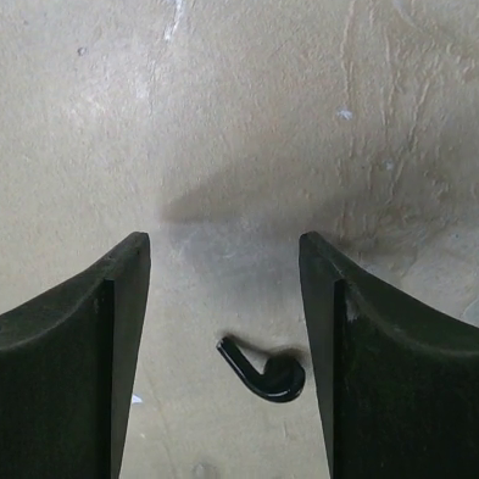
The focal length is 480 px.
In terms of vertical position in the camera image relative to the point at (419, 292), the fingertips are further up.
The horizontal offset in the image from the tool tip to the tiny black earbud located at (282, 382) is 0.8 inches to the right.
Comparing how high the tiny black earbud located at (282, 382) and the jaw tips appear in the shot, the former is lower.
